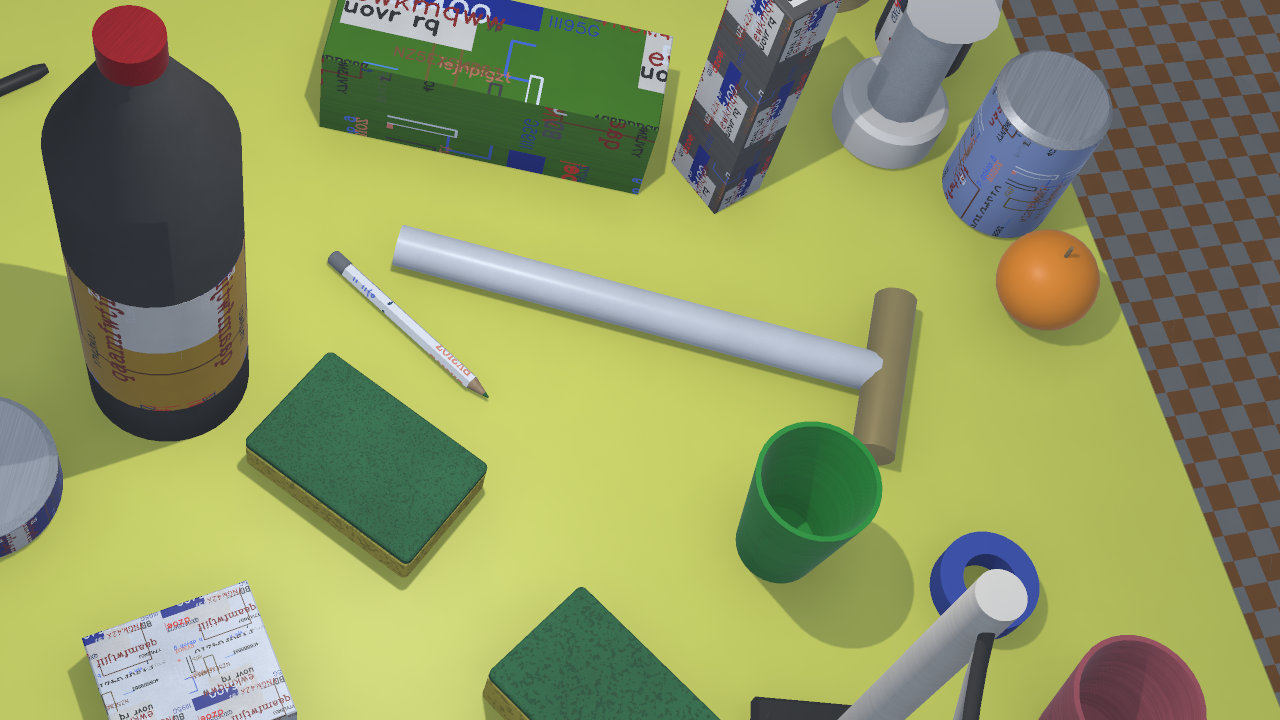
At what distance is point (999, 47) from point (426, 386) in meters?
0.483

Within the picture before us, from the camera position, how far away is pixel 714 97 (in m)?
1.050

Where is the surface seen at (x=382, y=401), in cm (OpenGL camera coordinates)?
(-14.4, -2.3, -98.8)

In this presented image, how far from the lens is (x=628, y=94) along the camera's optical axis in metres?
1.061

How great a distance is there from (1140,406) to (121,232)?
2.101ft

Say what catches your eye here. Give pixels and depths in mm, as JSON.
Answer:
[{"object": "sponge", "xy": [366, 463], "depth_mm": 969}, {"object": "bottle", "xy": [151, 231], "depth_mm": 788}]

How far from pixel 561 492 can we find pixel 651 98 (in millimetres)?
244

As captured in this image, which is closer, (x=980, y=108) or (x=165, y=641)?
(x=165, y=641)

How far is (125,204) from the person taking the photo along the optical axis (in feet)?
2.543

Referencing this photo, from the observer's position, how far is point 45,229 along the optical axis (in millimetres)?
1030

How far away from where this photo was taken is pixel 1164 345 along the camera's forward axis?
2.094 metres

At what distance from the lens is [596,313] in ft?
3.454

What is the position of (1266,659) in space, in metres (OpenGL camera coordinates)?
(0.684, -0.327, -1.927)

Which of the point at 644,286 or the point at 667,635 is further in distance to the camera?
the point at 644,286

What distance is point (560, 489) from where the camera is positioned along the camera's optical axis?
39.90 inches

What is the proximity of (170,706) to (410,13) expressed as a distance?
1.411 ft

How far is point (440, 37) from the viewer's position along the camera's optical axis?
105.5cm
